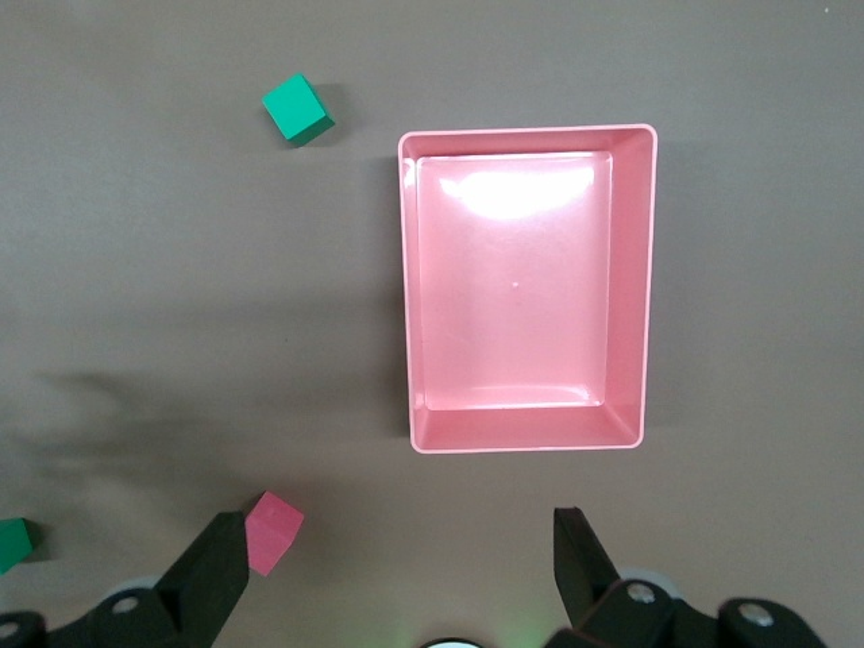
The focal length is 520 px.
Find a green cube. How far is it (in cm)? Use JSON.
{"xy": [292, 104], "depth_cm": 52.6}
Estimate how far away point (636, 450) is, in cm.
65.0
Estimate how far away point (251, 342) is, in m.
0.631
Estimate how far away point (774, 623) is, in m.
0.091
